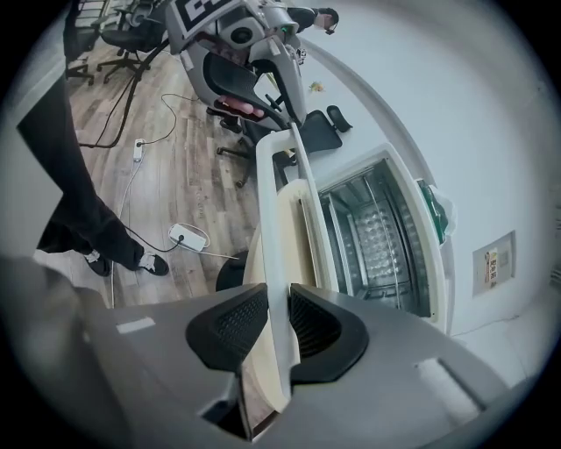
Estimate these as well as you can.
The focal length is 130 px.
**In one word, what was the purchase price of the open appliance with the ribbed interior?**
Unknown

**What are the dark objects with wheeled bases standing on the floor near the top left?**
They are office chairs.

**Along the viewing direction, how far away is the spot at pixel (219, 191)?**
101.6 centimeters

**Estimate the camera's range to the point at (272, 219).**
11.7 centimeters

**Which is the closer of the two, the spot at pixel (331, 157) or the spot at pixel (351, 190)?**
the spot at pixel (351, 190)

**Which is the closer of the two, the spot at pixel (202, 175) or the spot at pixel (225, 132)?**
the spot at pixel (202, 175)

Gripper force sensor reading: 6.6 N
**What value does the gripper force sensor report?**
6.6 N

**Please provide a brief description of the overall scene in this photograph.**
The wide-angle view shows an indoor room with wood-patterned flooring, office chairs and cables on the floor. A gripper with dark pads is closed on the pale edge of an open appliance, while another robotic arm is visible at the top. A person in dark trousers stands at the left.

